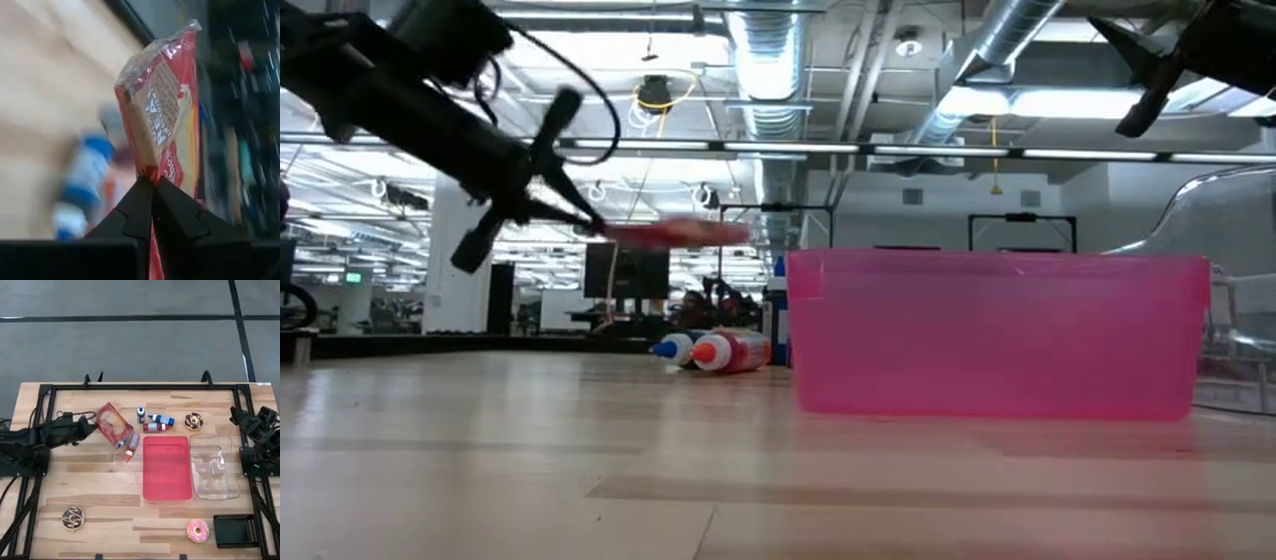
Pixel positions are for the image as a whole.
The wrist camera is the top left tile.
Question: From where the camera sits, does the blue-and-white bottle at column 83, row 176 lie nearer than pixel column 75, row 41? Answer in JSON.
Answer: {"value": true}

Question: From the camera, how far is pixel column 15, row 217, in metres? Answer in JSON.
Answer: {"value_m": 0.195}

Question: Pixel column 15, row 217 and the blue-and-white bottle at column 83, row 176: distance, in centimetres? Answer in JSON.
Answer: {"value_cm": 6.5}

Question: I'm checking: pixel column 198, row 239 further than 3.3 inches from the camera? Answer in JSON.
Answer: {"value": false}

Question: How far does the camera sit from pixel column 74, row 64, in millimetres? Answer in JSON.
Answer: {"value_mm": 276}

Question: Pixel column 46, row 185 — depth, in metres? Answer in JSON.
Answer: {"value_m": 0.227}

